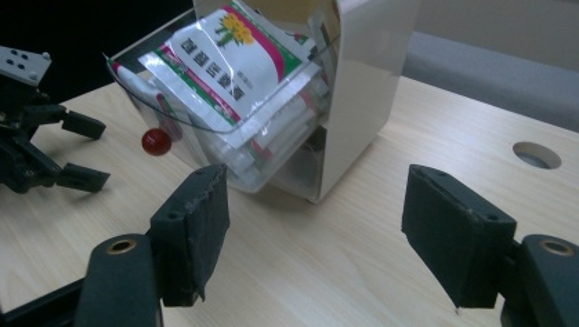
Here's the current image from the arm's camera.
**Question:** Find the little red knob and give the pixel.
**Answer:** (156,142)

**Question:** How far away does the point at (220,36) sit from the point where this was shot?
**Answer:** about 16.9cm

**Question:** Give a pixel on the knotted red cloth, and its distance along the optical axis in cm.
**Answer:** can't see any knotted red cloth

